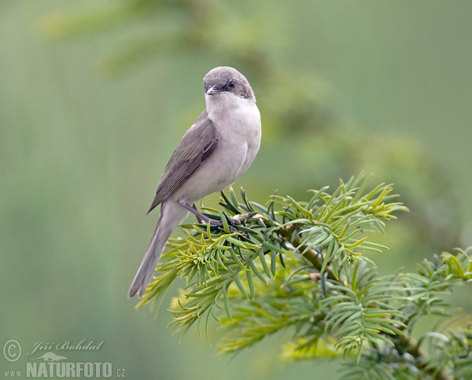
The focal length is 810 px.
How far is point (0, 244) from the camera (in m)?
0.397
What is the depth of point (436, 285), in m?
0.271
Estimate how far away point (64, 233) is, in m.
0.399
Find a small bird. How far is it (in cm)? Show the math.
Location: (204, 160)
Endpoints: (130, 296), (246, 79)
Span in pixels = √((246 − 130)² + (296 − 79)²) = 246 px
Actual span ≈ 11.8 cm
Depth = focal length × actual span ÷ span in pixels = 810 × 11.8 ÷ 246 = 38.9 cm
